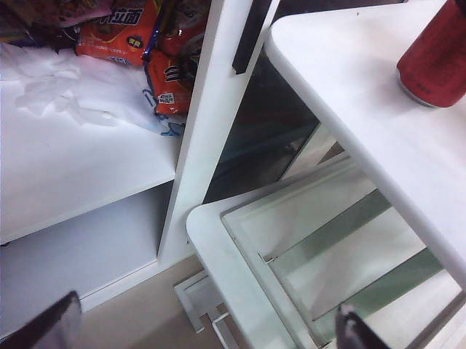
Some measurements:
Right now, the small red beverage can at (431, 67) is 28.4 centimeters from the gripper tips.
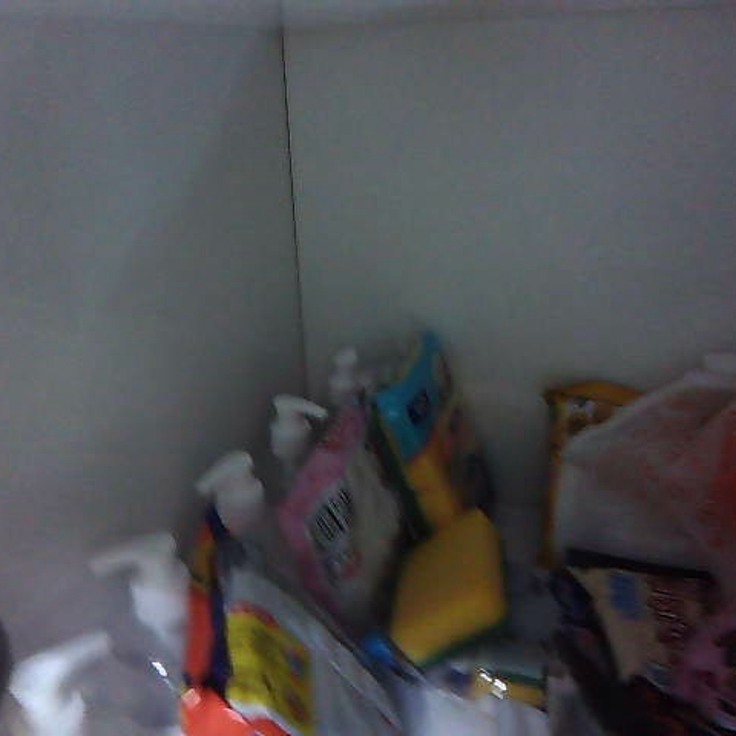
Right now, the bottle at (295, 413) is 39.6 centimeters from the gripper tips.
